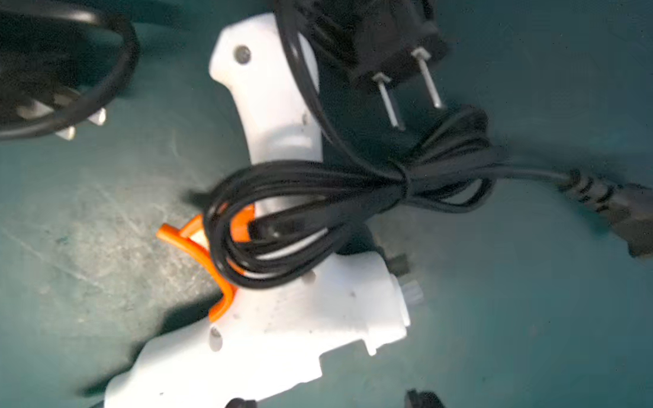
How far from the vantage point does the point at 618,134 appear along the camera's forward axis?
15.1 centimetres

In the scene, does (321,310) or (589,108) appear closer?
(321,310)

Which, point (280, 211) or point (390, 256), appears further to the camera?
point (390, 256)

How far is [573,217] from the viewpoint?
156mm

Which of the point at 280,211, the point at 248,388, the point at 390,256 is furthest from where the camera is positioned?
the point at 390,256

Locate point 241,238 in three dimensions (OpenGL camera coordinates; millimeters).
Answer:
(-23, -8, -105)

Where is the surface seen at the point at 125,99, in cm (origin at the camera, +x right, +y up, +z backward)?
(-6.5, 3.1, -12.8)

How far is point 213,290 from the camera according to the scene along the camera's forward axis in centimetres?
14.6

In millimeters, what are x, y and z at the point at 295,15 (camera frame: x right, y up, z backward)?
(-8, 45, -101)

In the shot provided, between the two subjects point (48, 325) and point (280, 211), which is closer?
point (280, 211)

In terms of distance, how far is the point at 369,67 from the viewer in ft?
0.378

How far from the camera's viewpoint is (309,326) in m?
0.122

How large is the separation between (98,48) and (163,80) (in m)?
0.021

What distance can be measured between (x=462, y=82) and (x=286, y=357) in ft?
0.343

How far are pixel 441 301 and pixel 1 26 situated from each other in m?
0.171

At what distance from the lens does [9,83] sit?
10.1 cm

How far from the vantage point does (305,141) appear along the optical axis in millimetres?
109

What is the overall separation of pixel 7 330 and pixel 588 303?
223 millimetres

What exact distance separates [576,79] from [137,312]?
0.582ft

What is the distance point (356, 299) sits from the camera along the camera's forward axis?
0.414ft

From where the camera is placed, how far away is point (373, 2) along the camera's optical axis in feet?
0.384

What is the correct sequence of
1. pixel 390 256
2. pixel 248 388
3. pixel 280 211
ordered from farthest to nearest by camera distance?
1. pixel 390 256
2. pixel 248 388
3. pixel 280 211

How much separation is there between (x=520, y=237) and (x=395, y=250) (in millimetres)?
50
